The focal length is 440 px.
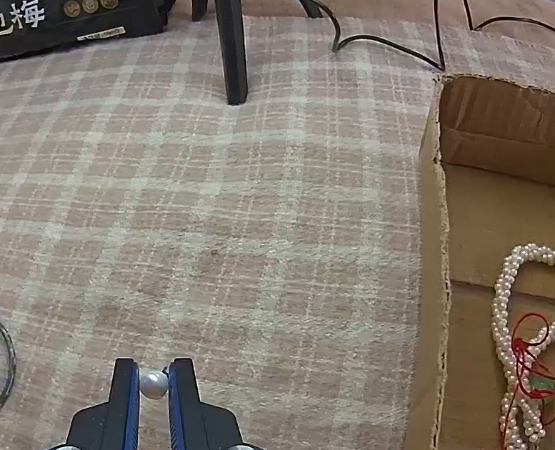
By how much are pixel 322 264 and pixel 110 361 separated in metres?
0.118

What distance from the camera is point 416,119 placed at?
281 mm

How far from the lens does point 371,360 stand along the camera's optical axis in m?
0.195

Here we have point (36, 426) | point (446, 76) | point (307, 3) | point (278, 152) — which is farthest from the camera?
point (307, 3)

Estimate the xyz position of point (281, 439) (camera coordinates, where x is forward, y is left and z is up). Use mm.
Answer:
(176, -6, -92)

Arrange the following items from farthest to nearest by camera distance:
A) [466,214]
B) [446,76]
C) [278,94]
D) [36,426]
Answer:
[278,94] → [466,214] → [446,76] → [36,426]

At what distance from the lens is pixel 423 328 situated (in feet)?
0.595

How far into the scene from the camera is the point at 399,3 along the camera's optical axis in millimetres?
367

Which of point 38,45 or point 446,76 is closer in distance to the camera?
point 446,76

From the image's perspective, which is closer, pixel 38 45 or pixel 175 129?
pixel 175 129

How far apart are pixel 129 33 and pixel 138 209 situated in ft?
0.673

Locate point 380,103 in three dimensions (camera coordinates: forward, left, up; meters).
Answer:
(0.291, -0.074, 0.082)

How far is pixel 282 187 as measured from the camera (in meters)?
0.254

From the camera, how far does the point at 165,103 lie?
0.305 m

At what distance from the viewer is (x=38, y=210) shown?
25.6 cm

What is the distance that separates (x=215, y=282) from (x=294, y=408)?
77 millimetres

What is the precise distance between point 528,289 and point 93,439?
21.3 centimetres

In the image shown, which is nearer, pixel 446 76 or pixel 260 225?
pixel 446 76

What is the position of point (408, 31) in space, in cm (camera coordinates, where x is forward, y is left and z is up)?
(33.9, -12.0, 16.1)

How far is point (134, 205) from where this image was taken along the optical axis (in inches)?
9.97

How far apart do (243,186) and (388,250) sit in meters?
0.091

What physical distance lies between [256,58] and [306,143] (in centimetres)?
10.2

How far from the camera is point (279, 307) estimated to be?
0.213 metres
